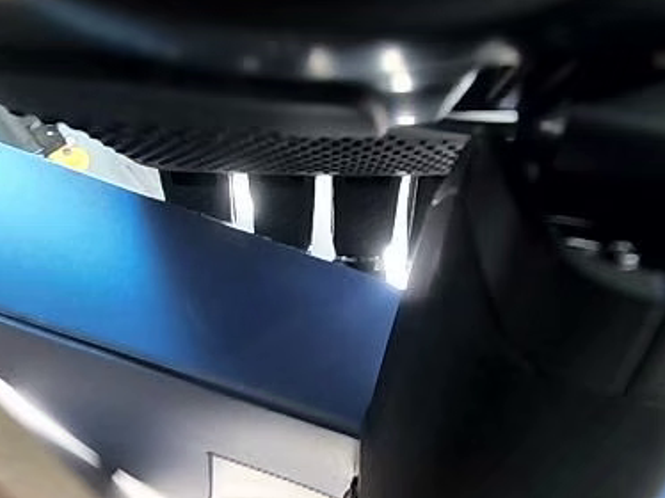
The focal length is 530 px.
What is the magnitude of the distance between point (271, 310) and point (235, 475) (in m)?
0.041

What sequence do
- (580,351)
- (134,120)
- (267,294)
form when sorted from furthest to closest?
(267,294)
(134,120)
(580,351)

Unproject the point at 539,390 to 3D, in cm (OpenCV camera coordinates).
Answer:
(1.9, 1.3, 4.8)

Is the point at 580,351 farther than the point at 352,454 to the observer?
No

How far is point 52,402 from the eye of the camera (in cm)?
10.4

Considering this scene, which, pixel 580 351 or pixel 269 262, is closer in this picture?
pixel 580 351

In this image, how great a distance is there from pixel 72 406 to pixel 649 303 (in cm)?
10.2

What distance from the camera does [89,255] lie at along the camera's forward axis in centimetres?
8.9

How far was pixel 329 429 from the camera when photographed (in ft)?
0.260

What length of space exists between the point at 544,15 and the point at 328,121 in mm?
24

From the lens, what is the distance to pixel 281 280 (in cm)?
8.9

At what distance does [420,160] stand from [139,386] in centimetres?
6.0

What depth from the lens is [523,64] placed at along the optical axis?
0.179ft

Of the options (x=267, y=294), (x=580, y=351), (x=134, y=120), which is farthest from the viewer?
(x=267, y=294)

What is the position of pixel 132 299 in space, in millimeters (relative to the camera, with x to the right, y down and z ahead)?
(-33, 8, 87)

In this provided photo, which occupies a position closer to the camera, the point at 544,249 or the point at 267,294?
the point at 544,249

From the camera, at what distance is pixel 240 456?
0.096 m

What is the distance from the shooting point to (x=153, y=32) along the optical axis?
5.4 centimetres

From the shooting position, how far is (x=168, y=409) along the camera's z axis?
9.3 centimetres

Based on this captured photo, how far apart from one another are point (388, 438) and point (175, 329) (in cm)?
4.1

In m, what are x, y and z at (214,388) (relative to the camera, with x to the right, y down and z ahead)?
(-0.019, 0.023, 0.084)

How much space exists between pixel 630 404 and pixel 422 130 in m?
0.039

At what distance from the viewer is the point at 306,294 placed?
0.289 feet
